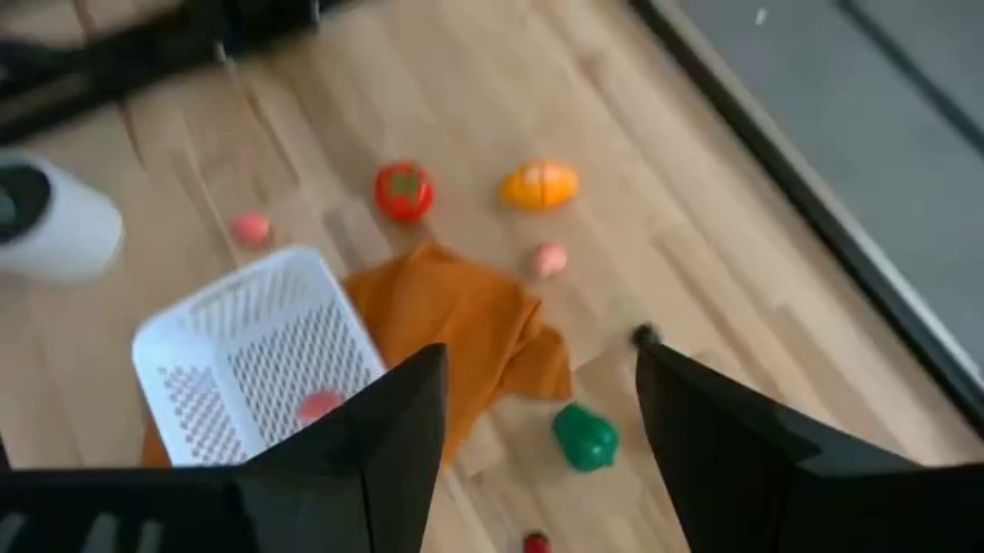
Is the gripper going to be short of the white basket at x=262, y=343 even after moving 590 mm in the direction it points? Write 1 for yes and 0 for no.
0
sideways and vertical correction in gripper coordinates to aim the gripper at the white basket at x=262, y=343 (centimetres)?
Left 22.0 cm; down 15.0 cm.
